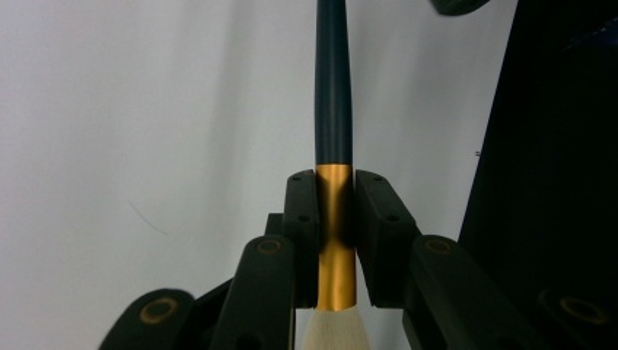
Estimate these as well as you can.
how much farther is the surface at (26, 48) compared to the surface at (384, 210)
Give it in millimetres.
around 105 millimetres

I want to know how far the gold collar @ (335, 234) is from the camera. Give it in millimetres.
around 90 millimetres

Is the surface at (212, 302) located more distant from the camera compared to the surface at (153, 96)? Yes or no?
no

